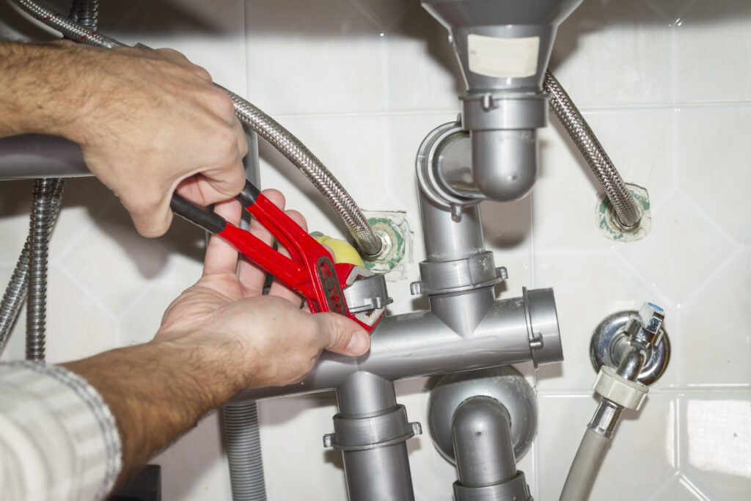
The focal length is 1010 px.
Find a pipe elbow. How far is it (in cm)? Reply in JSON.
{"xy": [504, 163], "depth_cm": 70.1}
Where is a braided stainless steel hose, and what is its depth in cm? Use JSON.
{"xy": [310, 171], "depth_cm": 80.8}
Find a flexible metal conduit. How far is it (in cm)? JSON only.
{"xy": [39, 262], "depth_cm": 86.2}
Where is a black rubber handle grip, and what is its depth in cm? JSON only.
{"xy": [197, 215], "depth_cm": 74.6}
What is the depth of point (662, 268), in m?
0.89
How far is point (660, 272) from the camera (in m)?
0.89
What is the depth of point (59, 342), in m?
0.93
